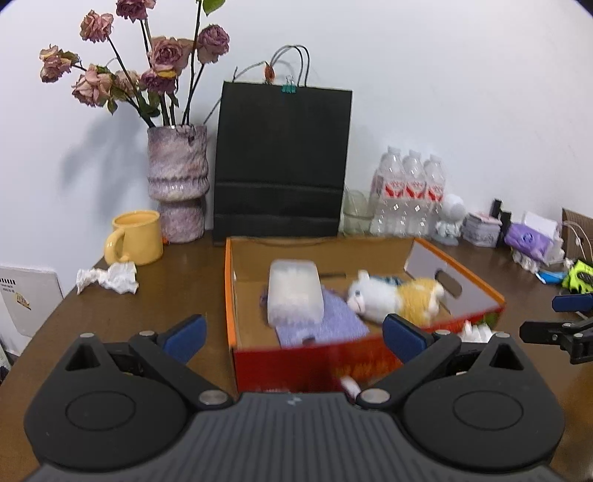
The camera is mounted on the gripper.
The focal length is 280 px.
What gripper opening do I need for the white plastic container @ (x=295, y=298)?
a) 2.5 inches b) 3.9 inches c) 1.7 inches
a
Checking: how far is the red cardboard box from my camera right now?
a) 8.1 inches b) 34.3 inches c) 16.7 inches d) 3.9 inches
a
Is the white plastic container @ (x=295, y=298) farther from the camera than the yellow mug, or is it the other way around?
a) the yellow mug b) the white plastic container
a
